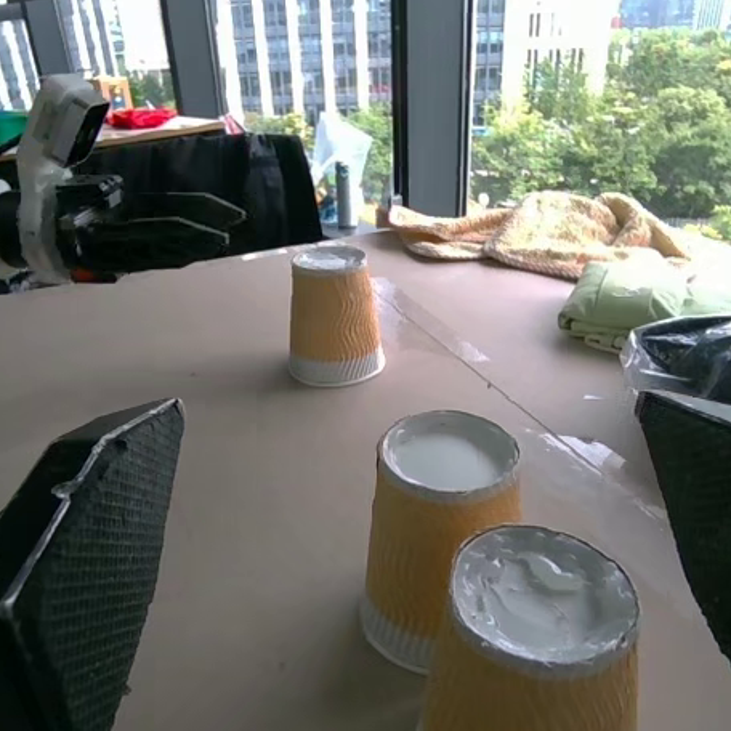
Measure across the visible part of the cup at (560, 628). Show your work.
Actual size ≈ 5.2 cm
Edges: (443, 628), (637, 628)
Size in the image = 637 − 443 = 194 px
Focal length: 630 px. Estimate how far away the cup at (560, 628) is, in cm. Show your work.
Distance from the camera = focal length × actual size ÷ size in the image = 630 × 5.2 ÷ 194 = 16.9 cm
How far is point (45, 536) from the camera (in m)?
0.06
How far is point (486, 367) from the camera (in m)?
0.47
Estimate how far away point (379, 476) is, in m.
0.25
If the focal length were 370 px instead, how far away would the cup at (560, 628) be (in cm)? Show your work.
Distance from the camera = focal length × actual size ÷ size in the image = 370 × 5.2 ÷ 194 = 9.9 cm
